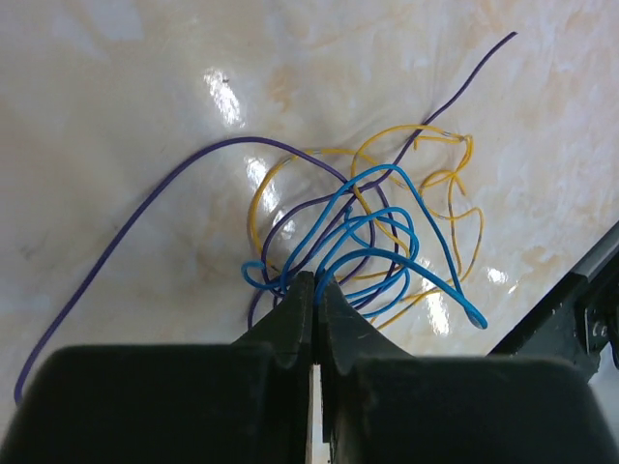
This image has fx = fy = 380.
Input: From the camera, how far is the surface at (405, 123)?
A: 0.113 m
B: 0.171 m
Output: B: 0.171 m
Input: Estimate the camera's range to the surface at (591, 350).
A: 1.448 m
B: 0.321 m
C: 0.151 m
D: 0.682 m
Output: B: 0.321 m
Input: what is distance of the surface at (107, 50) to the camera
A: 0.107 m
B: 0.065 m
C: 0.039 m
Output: A: 0.107 m
